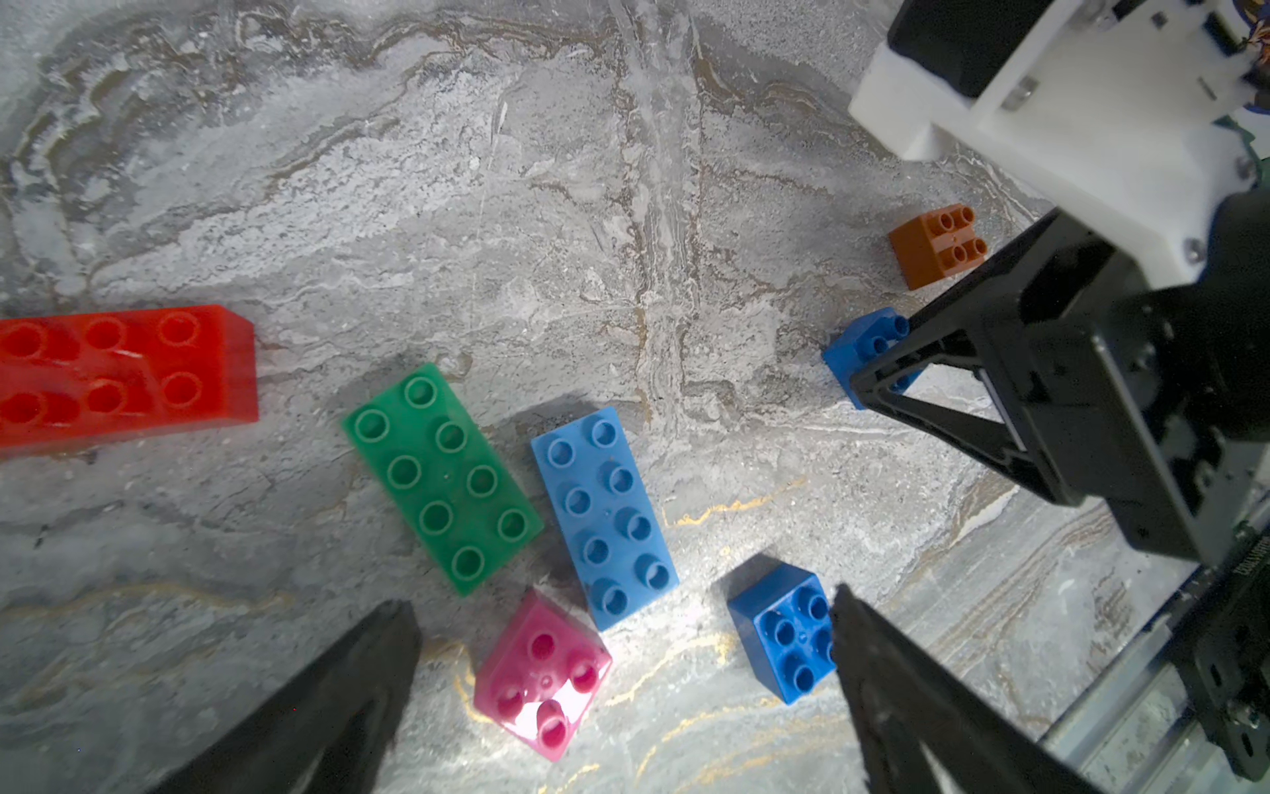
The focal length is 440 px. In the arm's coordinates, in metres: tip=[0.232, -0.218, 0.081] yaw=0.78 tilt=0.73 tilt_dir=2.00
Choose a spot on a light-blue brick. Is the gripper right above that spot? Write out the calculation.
Light-blue brick: pixel (604, 515)
Where the gripper would land: (577, 575)
Offset right in the picture ≈ 0.008 m
Offset up in the picture ≈ 0.018 m
Picture right, in the arm's axes = (cos(yaw), sin(yaw)) = (cos(0.78), sin(0.78)) = (0.711, 0.703)
Picture up, in the arm's axes = (-sin(yaw), cos(yaw)) = (-0.703, 0.711)
Move = offset right × picture right + offset up × picture up = 0.008 × (0.711, 0.703) + 0.018 × (-0.703, 0.711) = (-0.007, 0.018) m
New position = tip + move = (0.232, -0.218) + (-0.007, 0.018) = (0.225, -0.200) m
Length of the move = √((-0.007)² + 0.018²) = 0.019 m
Lined up (within 0.02 m)? 0.019 < 0.02, so yes
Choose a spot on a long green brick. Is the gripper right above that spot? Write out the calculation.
Long green brick: pixel (441, 478)
Where the gripper would land: (577, 575)
Offset right in the picture ≈ -0.044 m
Offset up in the picture ≈ 0.029 m
Picture right, in the arm's axes = (cos(yaw), sin(yaw)) = (cos(0.78), sin(0.78)) = (0.711, 0.703)
Picture up, in the arm's axes = (-sin(yaw), cos(yaw)) = (-0.703, 0.711)
Move = offset right × picture right + offset up × picture up = -0.044 × (0.711, 0.703) + 0.029 × (-0.703, 0.711) = (-0.052, -0.010) m
New position = tip + move = (0.232, -0.218) + (-0.052, -0.010) = (0.180, -0.228) m
Length of the move = √((-0.052)² + (-0.010)²) = 0.053 m
Lined up (within 0.02 m)? 0.053 ≥ 0.02, so no
